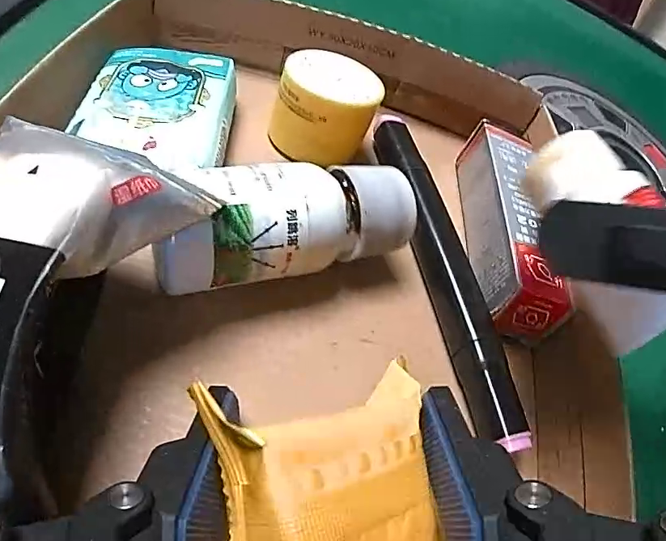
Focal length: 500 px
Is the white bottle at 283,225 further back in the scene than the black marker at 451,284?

no

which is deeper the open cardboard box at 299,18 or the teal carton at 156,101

open cardboard box

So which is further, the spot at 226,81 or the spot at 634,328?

spot at 226,81

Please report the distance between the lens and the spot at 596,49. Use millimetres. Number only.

441

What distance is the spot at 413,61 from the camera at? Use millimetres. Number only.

219

